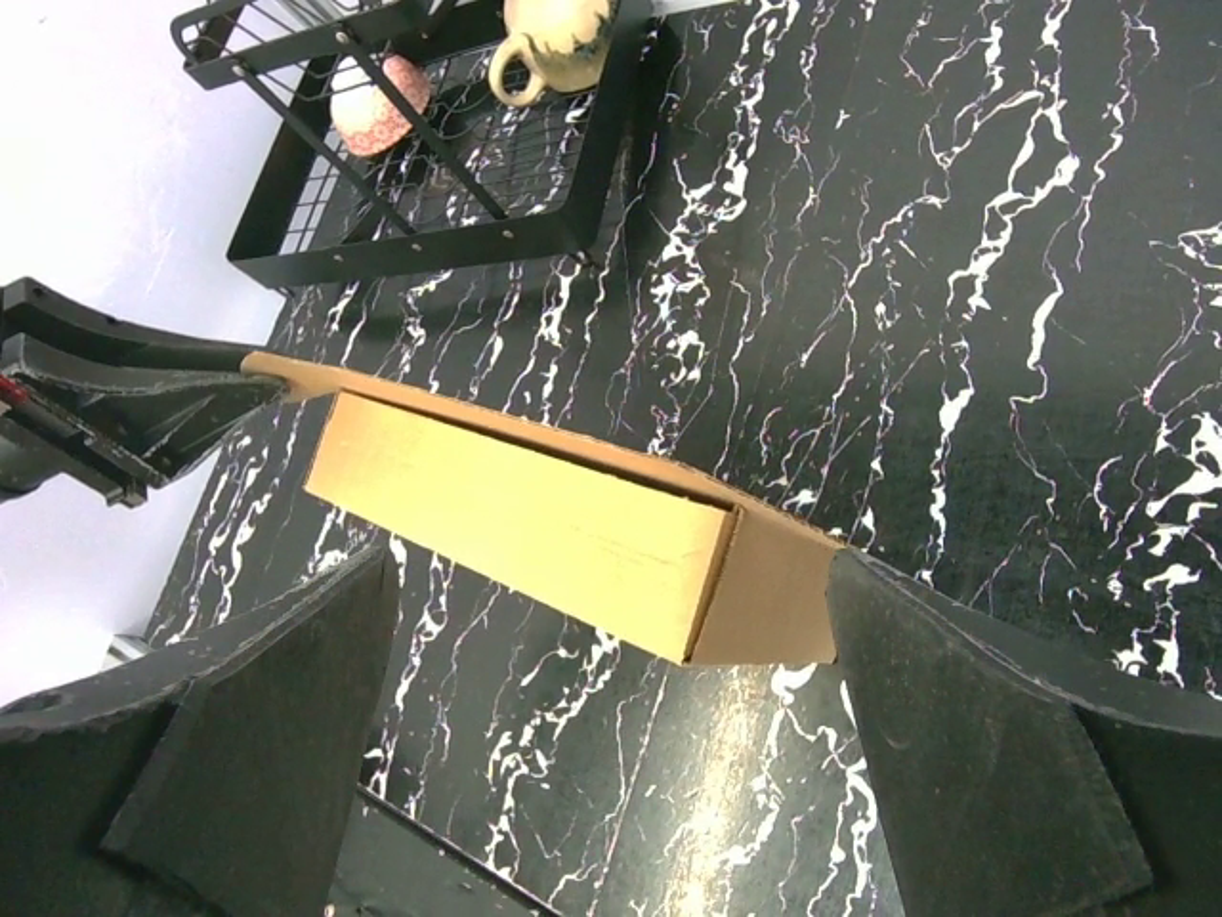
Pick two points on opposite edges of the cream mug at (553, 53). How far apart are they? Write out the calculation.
Physical span ≈ 9.6 cm
Opposite edges: (495, 53), (606, 53)
Span in pixels = 606 - 495 = 111 px
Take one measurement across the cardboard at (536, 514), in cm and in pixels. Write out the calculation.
Physical span ≈ 7.1 cm
Opposite edges: (505, 584), (573, 434)
Span in pixels = sqrt((573 - 505)^2 + (584 - 434)^2) = 165 px
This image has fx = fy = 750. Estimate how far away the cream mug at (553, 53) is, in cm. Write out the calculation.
Depth = focal length * physical span / span in pixels = 750 * 9.6 / 111 = 64.9 cm
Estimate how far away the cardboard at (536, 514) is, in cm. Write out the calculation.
Depth = focal length * physical span / span in pixels = 750 * 7.1 / 165 = 32.3 cm
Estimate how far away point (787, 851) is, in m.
0.403
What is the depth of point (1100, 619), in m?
0.365
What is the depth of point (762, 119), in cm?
57.4
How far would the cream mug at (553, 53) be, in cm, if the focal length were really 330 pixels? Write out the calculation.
Depth = focal length * physical span / span in pixels = 330 * 9.6 / 111 = 28.5 cm
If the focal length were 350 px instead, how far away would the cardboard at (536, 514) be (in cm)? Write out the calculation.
Depth = focal length * physical span / span in pixels = 350 * 7.1 / 165 = 15.1 cm
